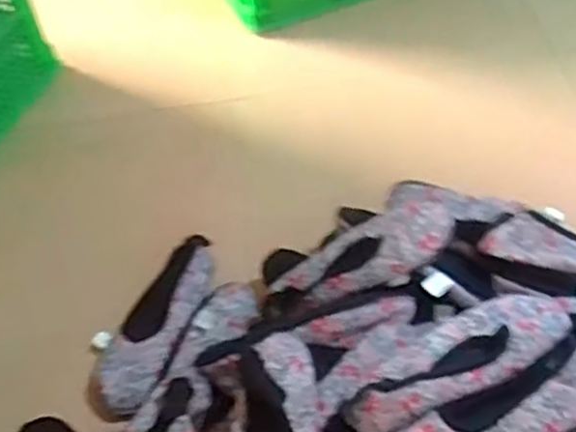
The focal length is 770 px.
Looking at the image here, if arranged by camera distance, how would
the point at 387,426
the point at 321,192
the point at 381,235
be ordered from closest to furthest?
the point at 387,426
the point at 381,235
the point at 321,192

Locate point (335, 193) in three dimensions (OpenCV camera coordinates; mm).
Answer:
(83, -39, 1335)

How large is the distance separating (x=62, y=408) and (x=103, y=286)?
8.24 inches

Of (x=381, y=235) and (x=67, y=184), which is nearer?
(x=381, y=235)

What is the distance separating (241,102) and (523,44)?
58.7 centimetres

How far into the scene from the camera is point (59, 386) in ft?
4.311

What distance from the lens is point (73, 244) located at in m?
1.355

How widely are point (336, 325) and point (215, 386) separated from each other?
0.167 metres

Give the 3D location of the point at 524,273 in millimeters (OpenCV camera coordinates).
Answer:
(287, 70, 915)

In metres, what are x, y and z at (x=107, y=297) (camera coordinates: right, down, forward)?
(-0.309, 0.140, 1.357)

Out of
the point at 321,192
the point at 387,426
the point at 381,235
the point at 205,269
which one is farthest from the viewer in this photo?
the point at 321,192

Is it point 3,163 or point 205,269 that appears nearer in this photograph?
point 205,269

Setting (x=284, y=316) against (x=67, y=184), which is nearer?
(x=284, y=316)

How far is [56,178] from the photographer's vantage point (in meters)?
1.356

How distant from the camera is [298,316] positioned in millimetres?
945

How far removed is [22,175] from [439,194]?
733 mm

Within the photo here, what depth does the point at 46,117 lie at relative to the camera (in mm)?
1354

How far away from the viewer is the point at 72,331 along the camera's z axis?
1.340m

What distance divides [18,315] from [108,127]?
34.9 cm

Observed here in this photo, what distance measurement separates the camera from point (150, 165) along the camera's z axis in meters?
1.370

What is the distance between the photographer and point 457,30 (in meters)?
1.560

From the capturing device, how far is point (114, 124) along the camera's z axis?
136.3 centimetres

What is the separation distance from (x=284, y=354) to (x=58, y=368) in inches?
25.28
